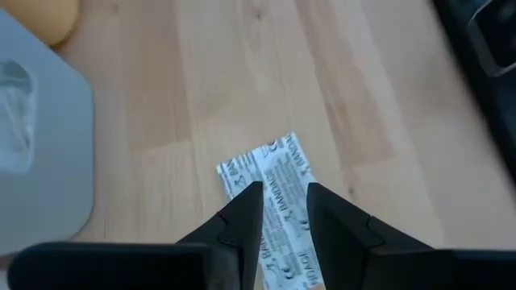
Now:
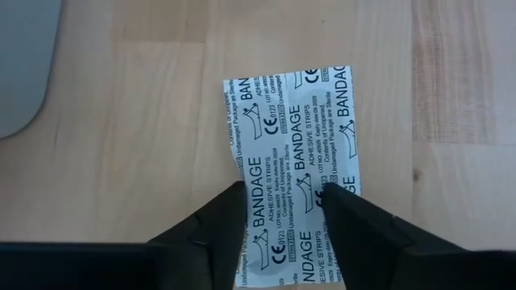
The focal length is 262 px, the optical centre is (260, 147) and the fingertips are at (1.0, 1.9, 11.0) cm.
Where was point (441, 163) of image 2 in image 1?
[363, 178]
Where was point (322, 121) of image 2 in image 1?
[289, 173]
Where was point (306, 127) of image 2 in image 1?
[280, 180]
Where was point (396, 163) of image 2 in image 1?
[336, 187]
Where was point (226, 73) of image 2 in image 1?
[211, 159]
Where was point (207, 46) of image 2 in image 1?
[193, 142]
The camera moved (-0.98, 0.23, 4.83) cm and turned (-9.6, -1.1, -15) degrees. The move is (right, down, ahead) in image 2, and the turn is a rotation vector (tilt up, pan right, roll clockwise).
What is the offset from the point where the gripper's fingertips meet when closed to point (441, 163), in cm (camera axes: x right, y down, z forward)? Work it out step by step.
In image 1: (363, 178)
Lens distortion: small
Without the rotation = (363, 178) rotated by (9.6, 1.1, 15) degrees = (362, 161)
Shift in x = 362 − 441 = -79 px
Pixels from centre = 362 − 260 = 102 px
Depth = (focal length × move right − pixels from centre × move ahead) ÷ shift = (262 × (-0.98) − 102 × 4.83) ÷ (-79) = (-256.76 − 492.66) ÷ (-79) = -749.42 ÷ (-79) = 9.5 cm
Right of the camera = (x − centre x) × depth ÷ focal length = (441 − 260) × 9.5 ÷ 262 = 6.6 cm
Down from the camera = (y − centre y) × depth ÷ focal length = (163 − 147) × 9.5 ÷ 262 = 0.6 cm
From the fingertips = (right, down, depth) − fingertips = (6.6, 0.6, 9.5) − (1.0, 1.9, 11.0) = (5.6, -1.3, -1.5) cm
Between the fingers? no
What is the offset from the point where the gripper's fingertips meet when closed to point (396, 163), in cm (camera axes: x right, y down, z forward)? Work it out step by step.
In image 1: (336, 187)
Lens distortion: small
Without the rotation = (336, 187) rotated by (9.6, 1.1, 15) degrees = (333, 162)
Shift in x = 333 − 396 = -63 px
Pixels from centre = 333 − 260 = 73 px
Depth = (focal length × move right − pixels from centre × move ahead) ÷ shift = (262 × (-0.98) − 73 × 4.83) ÷ (-63) = (-256.76 − 352.59) ÷ (-63) = -609.35 ÷ (-63) = 9.7 cm
Right of the camera = (x − centre x) × depth ÷ focal length = (396 − 260) × 9.7 ÷ 262 = 5.0 cm
Down from the camera = (y − centre y) × depth ÷ focal length = (163 − 147) × 9.7 ÷ 262 = 0.6 cm
From the fingertips = (right, down, depth) − fingertips = (5.0, 0.6, 9.7) − (1.0, 1.9, 11.0) = (4.0, -1.3, -1.3) cm
Between the fingers? maybe
